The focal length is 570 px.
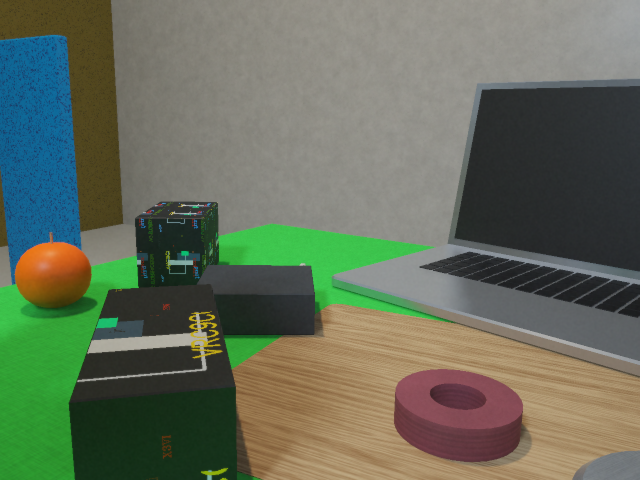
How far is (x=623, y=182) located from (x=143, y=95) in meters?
3.966

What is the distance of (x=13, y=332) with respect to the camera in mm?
462

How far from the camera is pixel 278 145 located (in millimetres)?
3614

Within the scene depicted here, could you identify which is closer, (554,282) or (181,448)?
(181,448)

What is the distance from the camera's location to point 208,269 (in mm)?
526

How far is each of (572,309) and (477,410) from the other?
0.789 ft

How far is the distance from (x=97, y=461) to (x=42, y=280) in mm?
296

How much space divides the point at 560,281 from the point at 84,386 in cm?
49.4

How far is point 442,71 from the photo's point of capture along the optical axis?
3.021m

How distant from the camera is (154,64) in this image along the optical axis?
4.009m

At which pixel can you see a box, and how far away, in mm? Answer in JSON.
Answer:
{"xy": [155, 390], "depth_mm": 243}

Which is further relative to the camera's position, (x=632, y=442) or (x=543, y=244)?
(x=543, y=244)

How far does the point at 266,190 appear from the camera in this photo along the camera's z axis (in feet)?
12.206

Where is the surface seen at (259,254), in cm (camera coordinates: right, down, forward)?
(-7.9, 1.9, 73.9)

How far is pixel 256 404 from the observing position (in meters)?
0.353

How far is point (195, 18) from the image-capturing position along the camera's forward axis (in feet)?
12.345

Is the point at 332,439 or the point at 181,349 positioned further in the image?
the point at 332,439

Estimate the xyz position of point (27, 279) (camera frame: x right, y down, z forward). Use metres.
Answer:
(-0.253, 0.034, 0.492)
